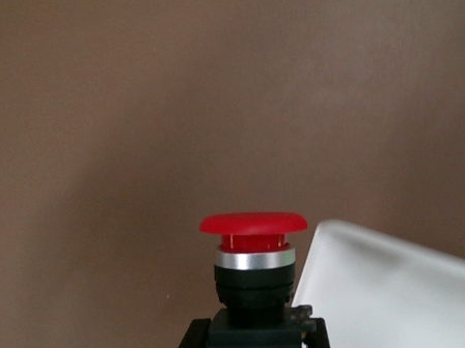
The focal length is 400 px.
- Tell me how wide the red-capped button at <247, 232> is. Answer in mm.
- 14 mm.
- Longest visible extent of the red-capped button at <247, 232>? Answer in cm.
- 3.1 cm.
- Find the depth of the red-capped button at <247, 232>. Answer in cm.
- 13.9 cm.
